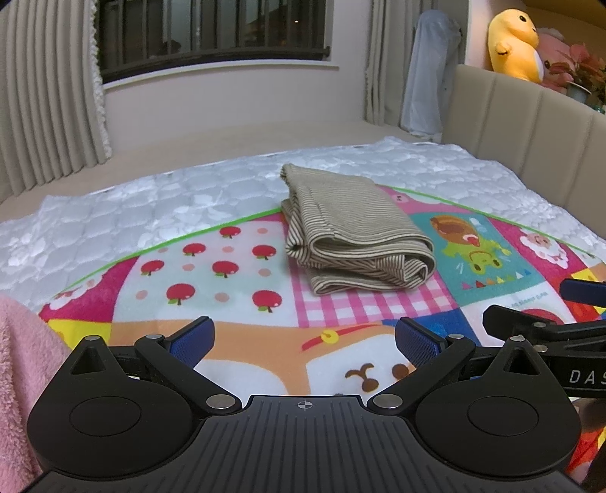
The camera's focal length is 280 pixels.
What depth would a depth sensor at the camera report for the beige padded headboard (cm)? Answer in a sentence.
Looking through the camera, the beige padded headboard is about 60.5 centimeters away.

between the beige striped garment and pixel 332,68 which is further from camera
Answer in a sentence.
Comparing how far the beige striped garment and pixel 332,68 are from the camera, the farther is pixel 332,68.

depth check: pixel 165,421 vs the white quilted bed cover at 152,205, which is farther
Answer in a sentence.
Out of pixel 165,421 and the white quilted bed cover at 152,205, the one further from the camera is the white quilted bed cover at 152,205.

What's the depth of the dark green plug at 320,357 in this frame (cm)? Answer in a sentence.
This photo doesn't show any dark green plug.

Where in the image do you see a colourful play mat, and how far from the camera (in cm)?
211,266, 31.8 centimeters

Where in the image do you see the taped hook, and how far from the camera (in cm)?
The camera can't see the taped hook from here.

